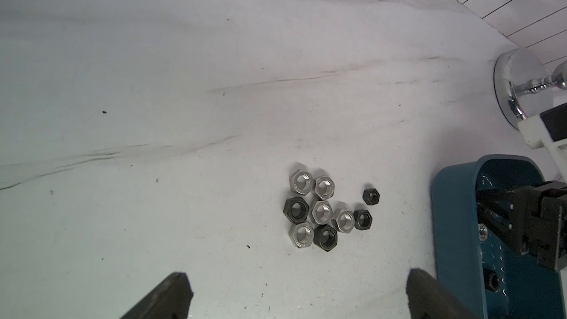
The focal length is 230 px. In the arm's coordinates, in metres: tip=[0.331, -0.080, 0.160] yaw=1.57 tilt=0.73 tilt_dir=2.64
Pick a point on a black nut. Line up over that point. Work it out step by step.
Black nut: pixel (324, 231)
Where the gripper would land: (230, 226)
Offset right in the image ≈ 0.097 m
Offset up in the image ≈ -0.008 m
Image right, in the arm's axes = (cos(yaw), sin(yaw)) = (cos(1.57), sin(1.57)) = (0.001, 1.000)
Image up, in the arm's axes = (-sin(yaw), cos(yaw)) = (-1.000, 0.001)
Move = offset right × image right + offset up × image up = 0.097 × (0.001, 1.000) + (-0.008) × (-1.000, 0.001) = (0.008, 0.097) m
Goal = tip + move = (0.331, -0.080) + (0.008, 0.097) = (0.339, 0.017) m
Length of the move = √(0.008² + 0.097²) = 0.097 m
Lined up before the move (within 0.02 m)? 0.097 ≥ 0.02, so no
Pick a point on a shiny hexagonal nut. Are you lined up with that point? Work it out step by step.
Shiny hexagonal nut: pixel (361, 214)
Where the gripper would land: (230, 226)
Offset right in the image ≈ 0.147 m
Offset up in the image ≈ 0.006 m
Image right, in the arm's axes = (cos(yaw), sin(yaw)) = (cos(1.57), sin(1.57)) = (0.001, 1.000)
Image up, in the arm's axes = (-sin(yaw), cos(yaw)) = (-1.000, 0.001)
Move = offset right × image right + offset up × image up = 0.147 × (0.001, 1.000) + 0.006 × (-1.000, 0.001) = (-0.006, 0.147) m
Goal = tip + move = (0.331, -0.080) + (-0.006, 0.147) = (0.325, 0.067) m
Length of the move = √((-0.006)² + 0.147²) = 0.147 m
Lined up (within 0.02 m)? 0.147 ≥ 0.02, so no
